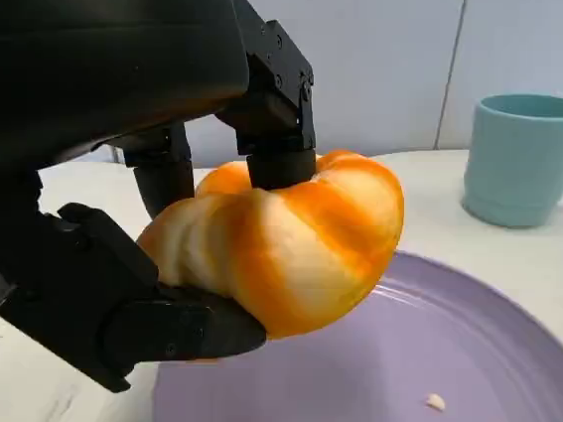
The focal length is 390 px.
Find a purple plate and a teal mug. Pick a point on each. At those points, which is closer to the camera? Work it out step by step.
Purple plate: pixel (435, 332), depth ≈ 21.7 cm
Teal mug: pixel (517, 163), depth ≈ 28.6 cm
Compare the depths: 21.7 < 28.6
Closer to the camera: purple plate
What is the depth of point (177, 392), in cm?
18.4
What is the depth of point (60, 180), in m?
0.482
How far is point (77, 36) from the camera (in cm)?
5.7
